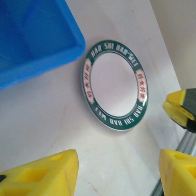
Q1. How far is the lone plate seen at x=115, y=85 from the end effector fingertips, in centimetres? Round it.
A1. 24 cm

